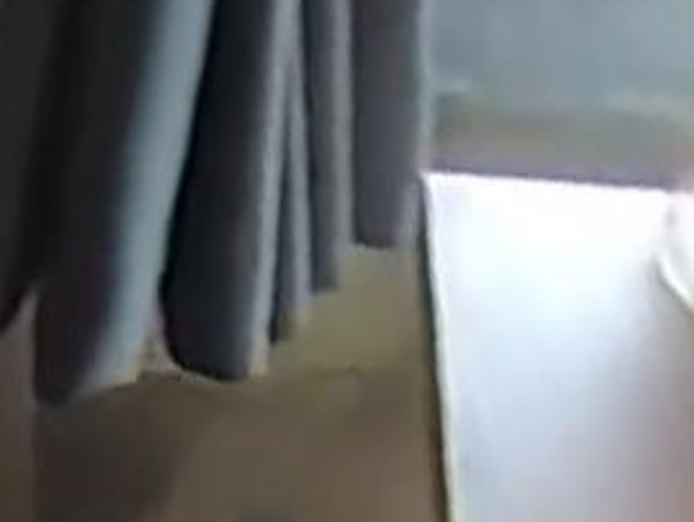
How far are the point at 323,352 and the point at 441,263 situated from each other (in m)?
0.711

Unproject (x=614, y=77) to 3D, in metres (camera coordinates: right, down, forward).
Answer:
(0.177, -0.122, 1.294)

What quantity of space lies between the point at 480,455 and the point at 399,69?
0.271m

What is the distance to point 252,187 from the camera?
681mm

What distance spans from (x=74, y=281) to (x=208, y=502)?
696mm

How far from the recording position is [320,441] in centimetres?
129.0

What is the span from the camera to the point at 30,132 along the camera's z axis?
632 millimetres

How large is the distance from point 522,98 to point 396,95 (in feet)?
1.805

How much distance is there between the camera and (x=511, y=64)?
126.2 centimetres

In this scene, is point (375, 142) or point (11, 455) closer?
point (375, 142)

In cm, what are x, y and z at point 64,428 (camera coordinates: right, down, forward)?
(-18.4, 10.9, 127.0)

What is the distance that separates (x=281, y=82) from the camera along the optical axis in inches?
26.88

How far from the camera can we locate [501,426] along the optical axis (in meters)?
0.521

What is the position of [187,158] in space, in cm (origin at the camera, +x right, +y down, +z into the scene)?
(-5.3, -3.4, 64.7)

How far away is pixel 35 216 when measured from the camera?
0.638 m

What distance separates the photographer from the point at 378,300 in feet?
4.170

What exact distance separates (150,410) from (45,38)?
66.7 cm

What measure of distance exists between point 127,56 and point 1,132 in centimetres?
4.8

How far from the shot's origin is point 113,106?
2.086 feet
